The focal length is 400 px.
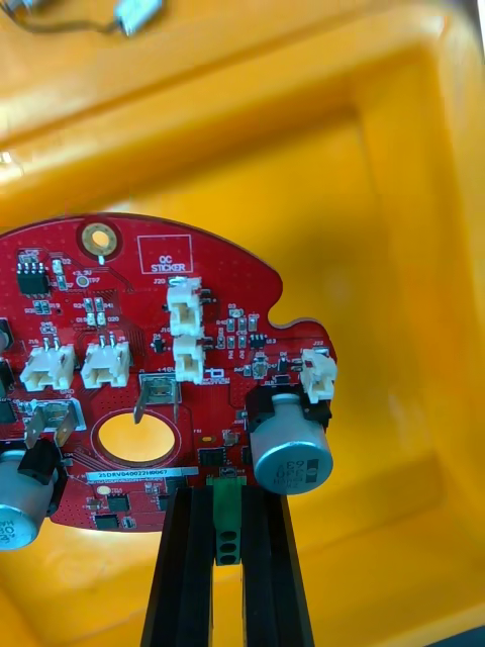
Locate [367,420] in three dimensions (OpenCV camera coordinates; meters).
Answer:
(0.085, 0.067, 0.251)

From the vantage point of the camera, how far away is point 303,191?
0.684 ft

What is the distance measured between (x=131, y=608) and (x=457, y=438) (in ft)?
0.807

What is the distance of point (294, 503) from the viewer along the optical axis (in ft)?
0.860

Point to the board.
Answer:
[152,333]

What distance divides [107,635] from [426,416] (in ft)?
0.870

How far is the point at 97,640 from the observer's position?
273 mm

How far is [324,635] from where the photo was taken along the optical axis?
23.5 cm

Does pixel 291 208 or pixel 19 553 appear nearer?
pixel 291 208

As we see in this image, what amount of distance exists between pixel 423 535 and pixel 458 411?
9.8 cm

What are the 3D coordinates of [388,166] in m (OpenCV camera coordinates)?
(0.078, -0.074, 0.199)

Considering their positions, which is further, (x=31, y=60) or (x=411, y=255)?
(x=411, y=255)

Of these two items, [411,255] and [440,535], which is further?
[440,535]

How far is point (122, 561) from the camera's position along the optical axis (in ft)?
0.859

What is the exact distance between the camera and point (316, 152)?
0.669 feet

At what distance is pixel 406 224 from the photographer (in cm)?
20.4

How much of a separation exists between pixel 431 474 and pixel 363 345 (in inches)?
4.34

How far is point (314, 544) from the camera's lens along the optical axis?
274 mm
